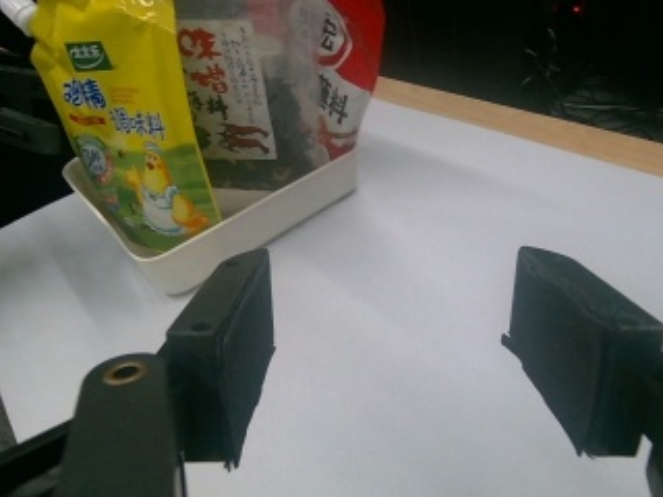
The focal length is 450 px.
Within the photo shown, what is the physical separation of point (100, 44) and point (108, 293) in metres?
0.212

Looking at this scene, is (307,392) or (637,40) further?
(637,40)

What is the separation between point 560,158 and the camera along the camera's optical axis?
1.426ft

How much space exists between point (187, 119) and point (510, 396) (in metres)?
0.272

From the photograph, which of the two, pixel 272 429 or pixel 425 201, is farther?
pixel 425 201

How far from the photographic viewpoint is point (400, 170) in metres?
0.467

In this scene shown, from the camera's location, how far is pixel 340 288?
35.7 centimetres

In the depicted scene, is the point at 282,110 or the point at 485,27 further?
the point at 485,27

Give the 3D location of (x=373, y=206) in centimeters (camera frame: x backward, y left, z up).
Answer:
(-42.8, -4.1, 4.0)

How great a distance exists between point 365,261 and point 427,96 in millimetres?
360

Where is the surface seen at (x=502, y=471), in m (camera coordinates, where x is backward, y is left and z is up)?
(-0.235, -0.091, -0.119)

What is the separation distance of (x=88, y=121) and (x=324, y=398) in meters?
0.248

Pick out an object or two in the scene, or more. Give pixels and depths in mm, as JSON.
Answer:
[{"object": "yellow pouch", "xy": [119, 125], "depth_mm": 315}]

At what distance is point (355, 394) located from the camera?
0.287 m

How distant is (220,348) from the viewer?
0.226ft

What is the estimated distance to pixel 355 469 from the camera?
9.90 inches

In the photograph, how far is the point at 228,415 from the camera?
0.071 m

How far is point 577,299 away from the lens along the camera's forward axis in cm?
7.3
